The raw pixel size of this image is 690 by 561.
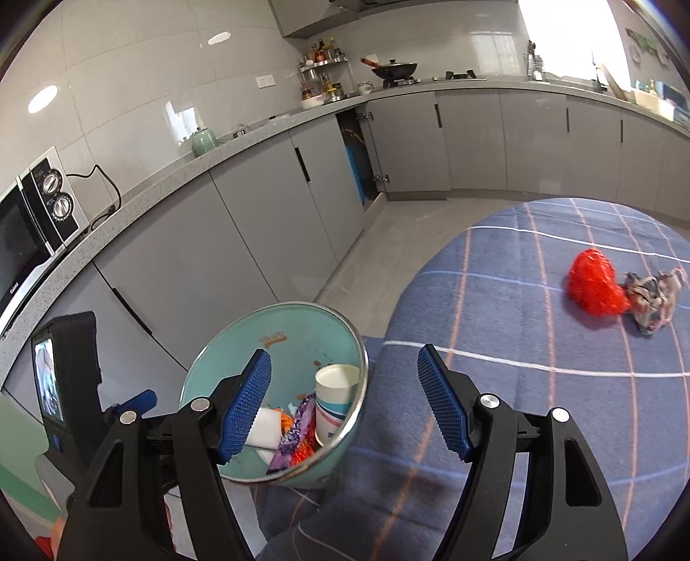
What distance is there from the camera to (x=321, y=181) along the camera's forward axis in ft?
3.559

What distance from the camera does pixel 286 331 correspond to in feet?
1.148

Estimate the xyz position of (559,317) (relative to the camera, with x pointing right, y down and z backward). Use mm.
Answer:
(197, 31, -180)

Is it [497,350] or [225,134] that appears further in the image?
[225,134]

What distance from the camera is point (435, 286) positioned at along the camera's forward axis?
0.817 feet

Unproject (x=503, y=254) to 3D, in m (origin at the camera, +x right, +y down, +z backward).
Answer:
(0.178, -0.031, -0.253)

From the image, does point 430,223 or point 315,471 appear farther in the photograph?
point 430,223

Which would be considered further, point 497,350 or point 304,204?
point 304,204

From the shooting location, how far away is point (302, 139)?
0.937 m

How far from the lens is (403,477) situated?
5.05 inches

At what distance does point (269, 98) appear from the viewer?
140.8 centimetres

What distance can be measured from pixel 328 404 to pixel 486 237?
0.856ft

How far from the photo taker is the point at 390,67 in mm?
1264

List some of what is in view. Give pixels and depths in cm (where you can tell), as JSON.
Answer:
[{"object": "crumpled wrapper", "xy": [653, 298]}, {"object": "microwave", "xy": [30, 225]}, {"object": "blue plaid table", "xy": [539, 367], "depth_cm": 15.7}]

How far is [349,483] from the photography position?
0.138m

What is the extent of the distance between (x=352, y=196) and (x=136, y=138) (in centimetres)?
112.9

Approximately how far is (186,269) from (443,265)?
0.608 m

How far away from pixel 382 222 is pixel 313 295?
2.533 ft
